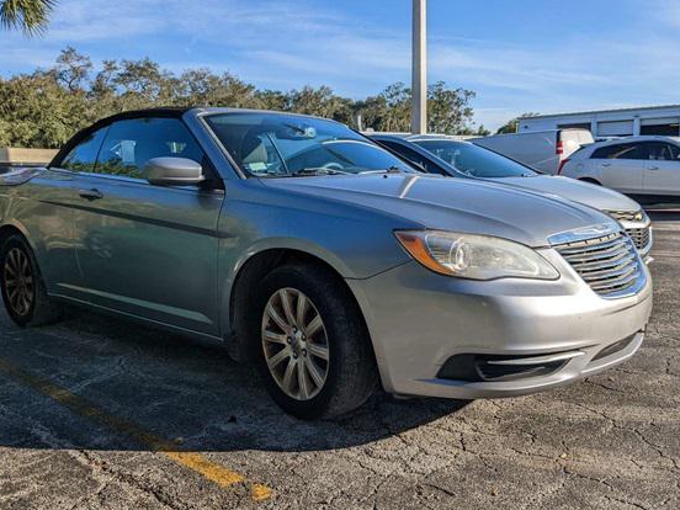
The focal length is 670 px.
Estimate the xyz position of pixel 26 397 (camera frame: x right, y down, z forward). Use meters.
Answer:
(-1.76, 0.80, 3.81)

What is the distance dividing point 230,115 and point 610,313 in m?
2.54

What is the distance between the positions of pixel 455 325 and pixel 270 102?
5448 centimetres

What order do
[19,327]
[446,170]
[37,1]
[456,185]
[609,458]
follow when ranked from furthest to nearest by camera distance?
[37,1]
[446,170]
[19,327]
[456,185]
[609,458]

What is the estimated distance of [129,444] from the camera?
3.16 metres

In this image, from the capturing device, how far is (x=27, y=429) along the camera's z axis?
3363mm

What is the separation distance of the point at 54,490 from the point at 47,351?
7.02 feet

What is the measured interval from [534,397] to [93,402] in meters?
2.41

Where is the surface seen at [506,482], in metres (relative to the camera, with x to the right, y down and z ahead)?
(0.68, 0.93, 2.75)

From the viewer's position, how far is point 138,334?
5067 mm

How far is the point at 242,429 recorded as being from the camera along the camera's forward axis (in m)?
3.30

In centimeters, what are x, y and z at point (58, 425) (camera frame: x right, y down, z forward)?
(-141, 86, 340)

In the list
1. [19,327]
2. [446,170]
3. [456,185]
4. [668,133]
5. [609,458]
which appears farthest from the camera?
[668,133]

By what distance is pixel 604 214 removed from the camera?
3576 millimetres

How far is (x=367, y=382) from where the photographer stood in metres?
3.11

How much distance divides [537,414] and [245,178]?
197 centimetres

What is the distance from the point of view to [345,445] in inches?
123

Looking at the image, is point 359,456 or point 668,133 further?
point 668,133

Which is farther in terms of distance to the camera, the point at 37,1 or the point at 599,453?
the point at 37,1

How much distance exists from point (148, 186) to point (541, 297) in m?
2.42

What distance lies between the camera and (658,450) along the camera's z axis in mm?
3005

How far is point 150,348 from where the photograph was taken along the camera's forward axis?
471 cm

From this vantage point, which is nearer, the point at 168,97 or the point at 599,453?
the point at 599,453
